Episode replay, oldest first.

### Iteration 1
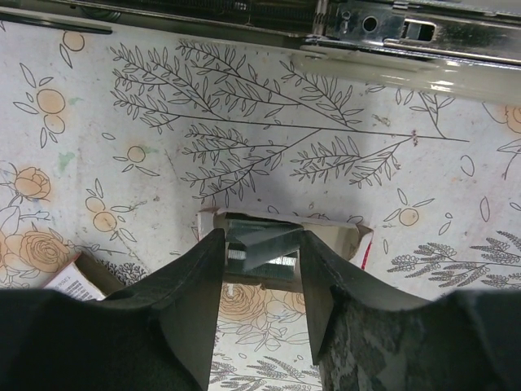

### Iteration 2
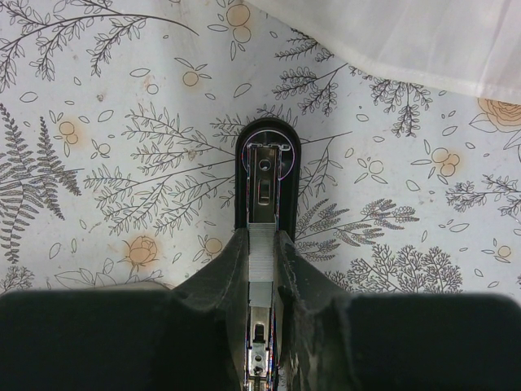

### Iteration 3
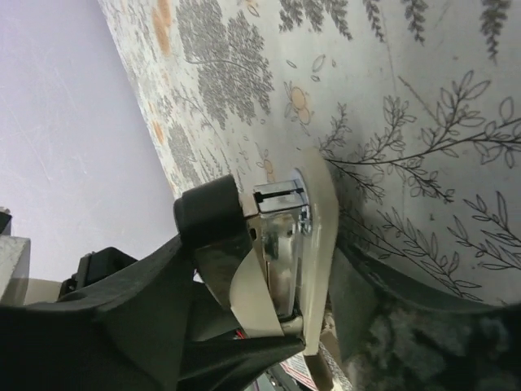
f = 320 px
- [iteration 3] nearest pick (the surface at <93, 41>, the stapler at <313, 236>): The stapler at <313, 236>
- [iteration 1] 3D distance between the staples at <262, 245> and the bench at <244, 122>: 2.2 inches
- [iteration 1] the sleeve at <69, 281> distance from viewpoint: 6.3 inches
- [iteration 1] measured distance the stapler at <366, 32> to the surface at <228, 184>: 3.3 inches
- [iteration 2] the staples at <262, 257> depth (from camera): 6.3 inches
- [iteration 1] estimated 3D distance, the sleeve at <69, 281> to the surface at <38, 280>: 1.4 inches
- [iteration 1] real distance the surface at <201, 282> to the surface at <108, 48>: 4.1 inches
